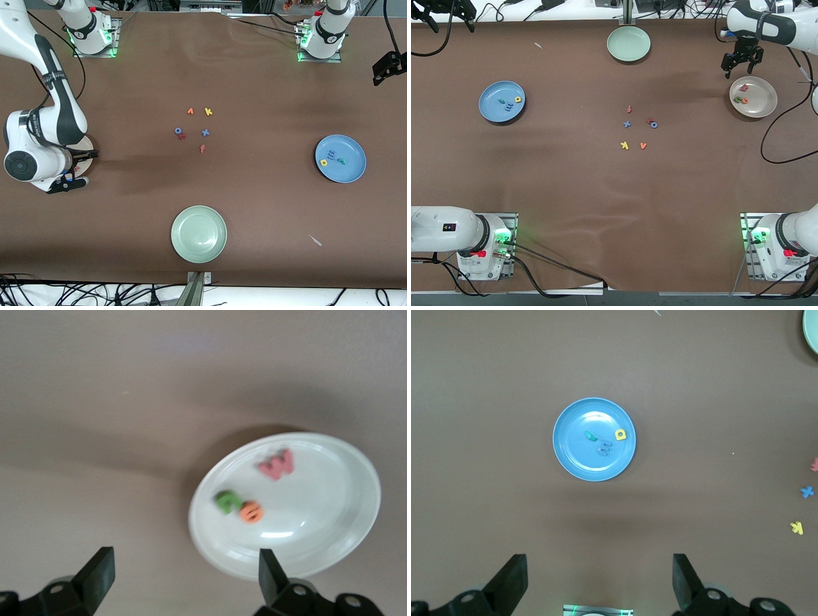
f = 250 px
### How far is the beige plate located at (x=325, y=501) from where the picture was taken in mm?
274 mm

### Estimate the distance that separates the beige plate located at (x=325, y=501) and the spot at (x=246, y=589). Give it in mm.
179 mm

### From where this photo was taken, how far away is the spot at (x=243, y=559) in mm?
311 mm

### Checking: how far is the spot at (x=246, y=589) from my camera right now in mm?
355 mm

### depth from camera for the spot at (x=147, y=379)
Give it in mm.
219 mm

